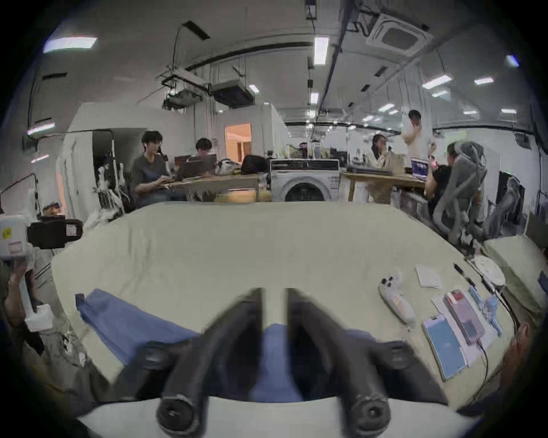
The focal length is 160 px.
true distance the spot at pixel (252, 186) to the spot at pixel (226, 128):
575 cm.
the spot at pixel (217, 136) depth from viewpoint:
579 cm.
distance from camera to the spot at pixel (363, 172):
122 cm.
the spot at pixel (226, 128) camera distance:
568 cm.
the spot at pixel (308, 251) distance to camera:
50 cm.
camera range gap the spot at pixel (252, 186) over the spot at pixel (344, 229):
71 cm.
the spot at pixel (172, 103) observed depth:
404 cm.
